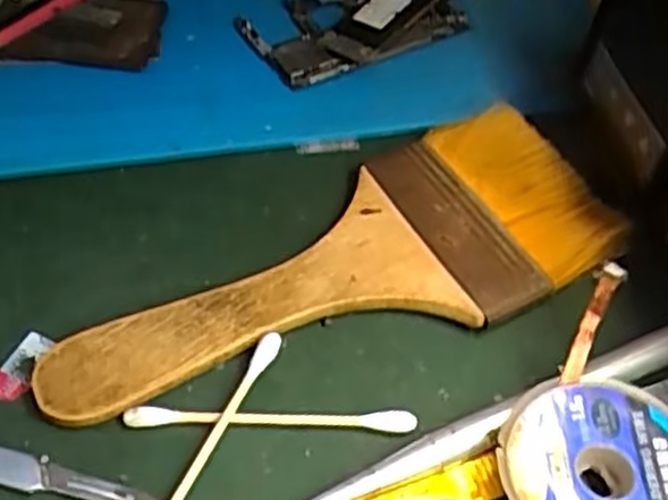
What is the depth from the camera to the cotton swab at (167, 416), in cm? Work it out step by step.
Edge pixels: (123, 418), (418, 421)
Actual span across the line of sight ≈ 7.2 cm
Span in the image = √((418 - 123)² + (421 - 418)²) = 295 px
Focal length ≈ 820 px
Depth = focal length × actual span / span in the image = 820 × 7.2 / 295 = 20.0 cm
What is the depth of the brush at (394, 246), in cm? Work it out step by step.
Edge pixels: (60, 423), (571, 167)
Actual span across the line of sight ≈ 15.4 cm
Span in the image = √((571 - 60)² + (423 - 167)²) = 572 px
Depth = focal length × actual span / span in the image = 820 × 15.4 / 572 = 22.1 cm
